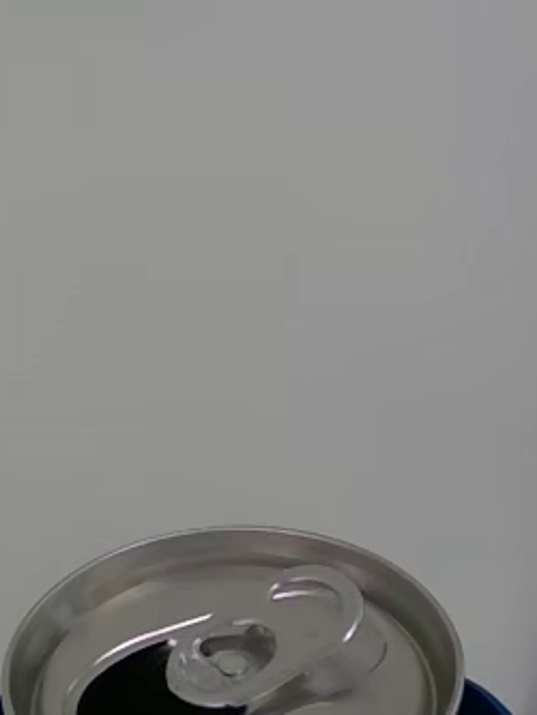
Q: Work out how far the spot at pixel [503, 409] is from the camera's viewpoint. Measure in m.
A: 0.578 meters
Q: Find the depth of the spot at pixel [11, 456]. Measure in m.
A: 0.272 meters
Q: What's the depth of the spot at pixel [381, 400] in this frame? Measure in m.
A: 0.451 meters
